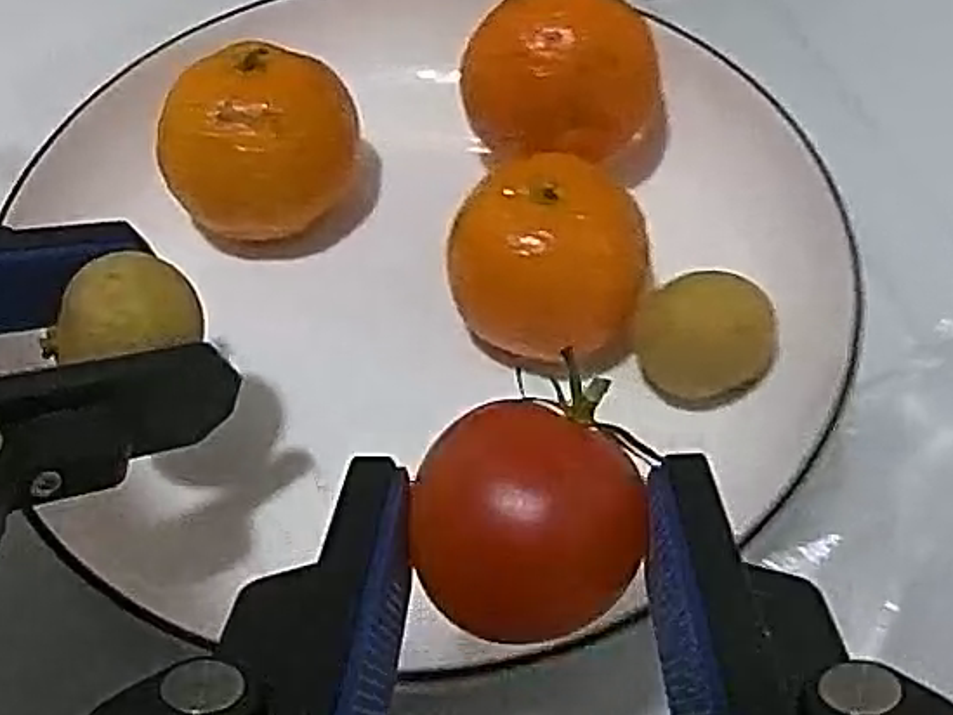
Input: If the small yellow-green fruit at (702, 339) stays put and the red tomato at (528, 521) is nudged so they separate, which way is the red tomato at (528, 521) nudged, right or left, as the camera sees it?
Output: Left
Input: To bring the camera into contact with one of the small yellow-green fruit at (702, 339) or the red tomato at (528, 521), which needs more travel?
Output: The small yellow-green fruit
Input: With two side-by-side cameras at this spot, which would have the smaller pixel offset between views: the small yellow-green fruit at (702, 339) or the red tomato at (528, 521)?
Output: The small yellow-green fruit
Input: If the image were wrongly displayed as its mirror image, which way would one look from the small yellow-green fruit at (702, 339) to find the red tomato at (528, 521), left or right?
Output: Right
